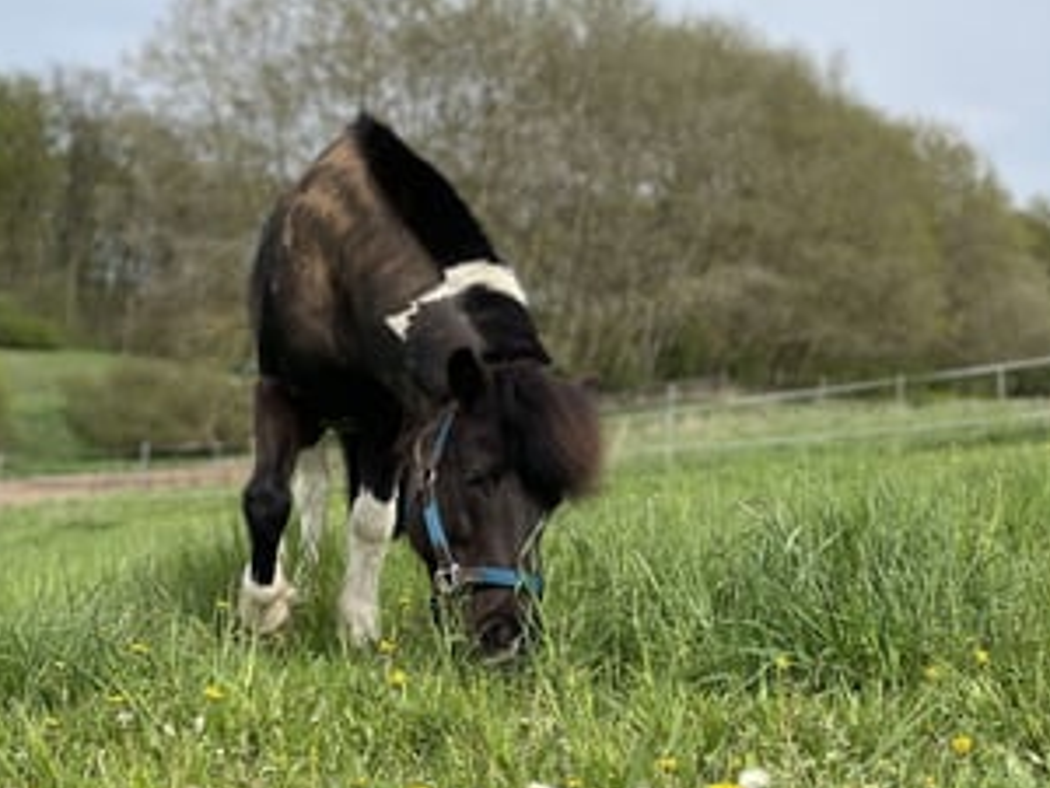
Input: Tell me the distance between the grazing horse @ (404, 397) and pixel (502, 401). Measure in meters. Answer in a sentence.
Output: The grazing horse @ (404, 397) and pixel (502, 401) sit about 0.23 meters from each other.
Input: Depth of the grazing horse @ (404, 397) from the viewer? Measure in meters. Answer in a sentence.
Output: The picture puts the grazing horse @ (404, 397) at a depth of 2.55 meters.
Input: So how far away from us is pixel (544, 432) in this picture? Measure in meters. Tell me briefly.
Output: The z-distance from the camera to pixel (544, 432) is 2.36 meters.
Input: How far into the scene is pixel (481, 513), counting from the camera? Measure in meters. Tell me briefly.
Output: The z-distance from the camera to pixel (481, 513) is 2.36 meters.
